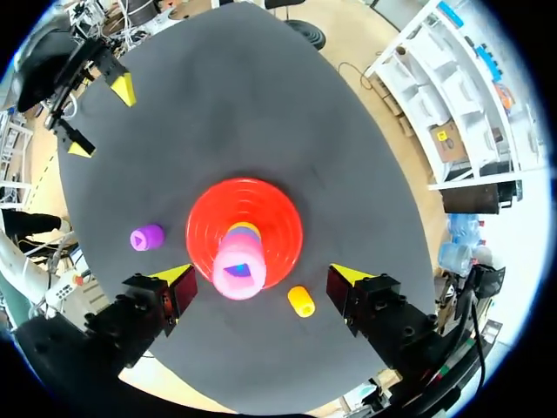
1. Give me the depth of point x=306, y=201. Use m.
0.279 m.
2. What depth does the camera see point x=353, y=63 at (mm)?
1070 mm.
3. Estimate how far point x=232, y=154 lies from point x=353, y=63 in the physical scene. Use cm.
155.2 cm.
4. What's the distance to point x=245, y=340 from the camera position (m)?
0.263 m.
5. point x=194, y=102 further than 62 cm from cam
No.
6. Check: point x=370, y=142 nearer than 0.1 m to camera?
No.
